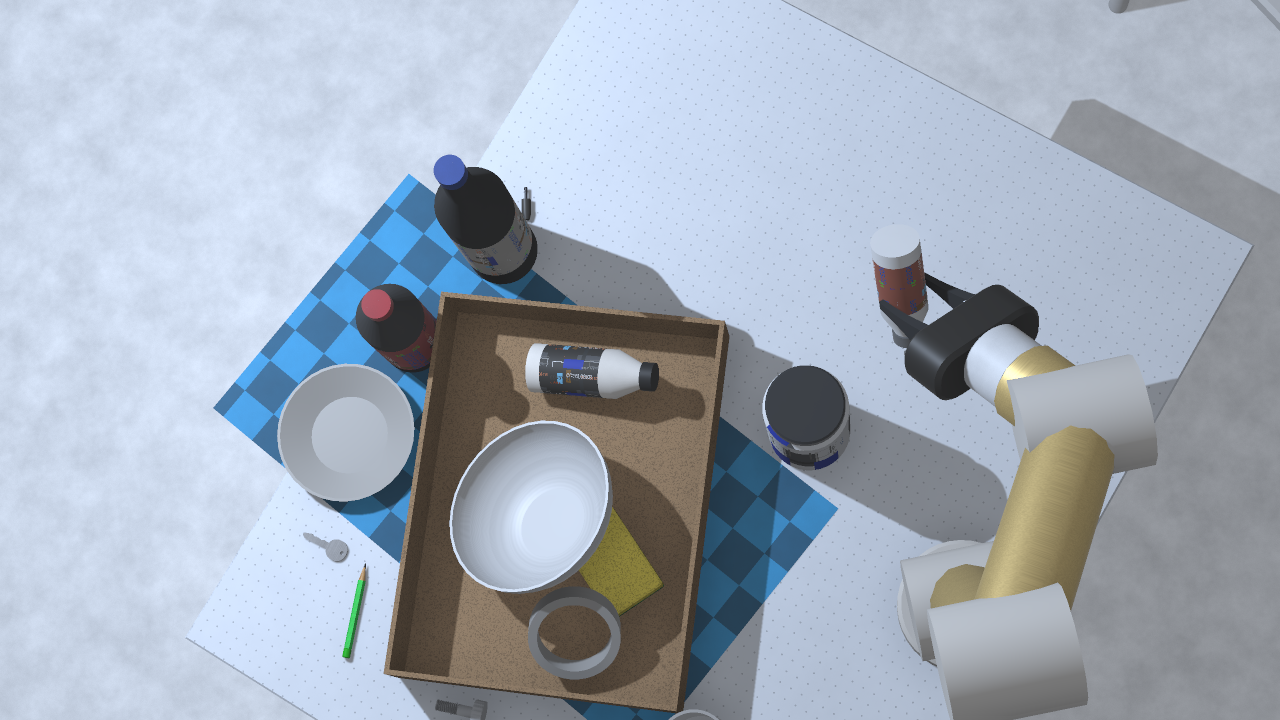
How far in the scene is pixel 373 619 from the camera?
2.219 m

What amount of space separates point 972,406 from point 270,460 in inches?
50.45

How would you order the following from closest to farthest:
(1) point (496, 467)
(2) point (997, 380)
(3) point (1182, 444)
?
(2) point (997, 380), (1) point (496, 467), (3) point (1182, 444)

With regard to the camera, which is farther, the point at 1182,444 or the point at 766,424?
the point at 1182,444

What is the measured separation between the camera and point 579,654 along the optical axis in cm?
218.5

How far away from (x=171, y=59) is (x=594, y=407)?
4.361ft

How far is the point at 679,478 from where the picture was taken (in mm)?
2211

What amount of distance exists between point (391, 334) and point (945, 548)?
1.976 ft

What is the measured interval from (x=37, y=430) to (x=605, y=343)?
1263 mm

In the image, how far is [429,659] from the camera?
2.201 meters

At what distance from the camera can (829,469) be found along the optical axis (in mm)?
2199

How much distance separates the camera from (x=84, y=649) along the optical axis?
3082 millimetres

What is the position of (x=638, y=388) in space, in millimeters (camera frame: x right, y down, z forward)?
(-2, 30, 2187)

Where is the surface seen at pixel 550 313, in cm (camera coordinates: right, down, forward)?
(-9.4, -4.9, 221.8)

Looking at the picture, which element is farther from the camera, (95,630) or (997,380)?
(95,630)

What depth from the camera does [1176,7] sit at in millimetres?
3103

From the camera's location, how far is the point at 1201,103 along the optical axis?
307.0 cm

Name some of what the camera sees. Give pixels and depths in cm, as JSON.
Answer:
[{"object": "bolt", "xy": [463, 709], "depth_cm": 216.9}, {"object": "bottle", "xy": [900, 274], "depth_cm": 197.3}]
